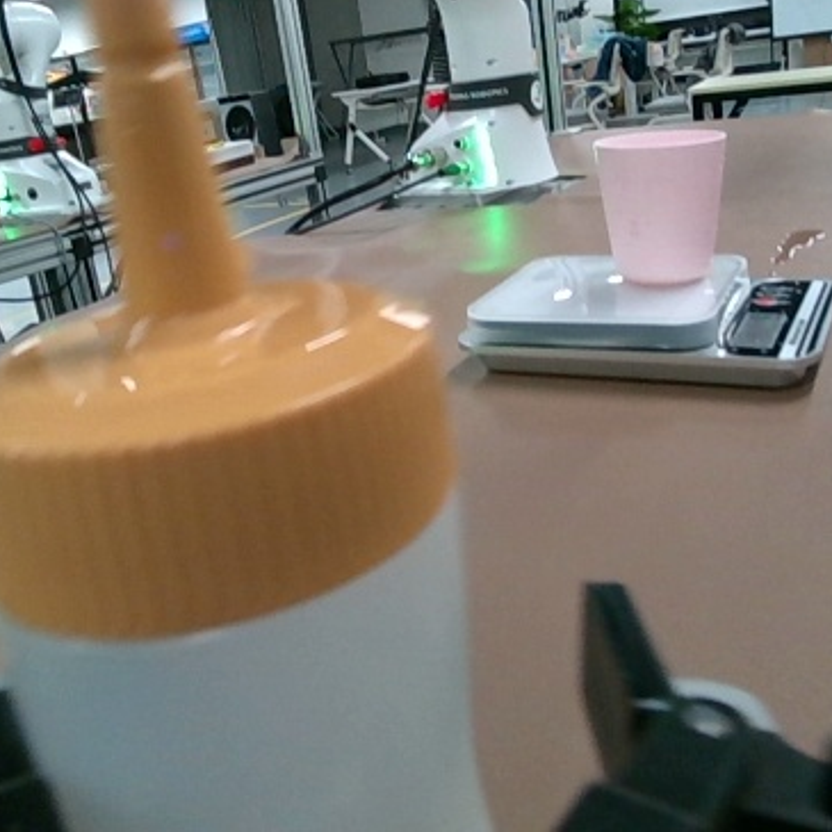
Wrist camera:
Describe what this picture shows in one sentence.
A squeeze bottle with an orange-yellow nozzle top is close to the camera over a brown table, with a pink cup on a white scale behind it and white robot arms in the background.
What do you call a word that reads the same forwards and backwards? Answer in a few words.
A palindrome
Question for the scene: gripper goes 200 millimeters ahead in its facing direction — is the pink cup near (662, 201) still beyond it? Format: JSON
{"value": true}
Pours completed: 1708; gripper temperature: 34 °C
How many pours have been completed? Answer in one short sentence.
1708 pours have been completed.
Should the jaws be shifted right to match up with the pink cup near (662, 201)? Format: JSON
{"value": true}
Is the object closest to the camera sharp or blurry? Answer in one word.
Blurry
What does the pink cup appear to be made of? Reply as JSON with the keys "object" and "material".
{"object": "pink cup", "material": "plastic"}
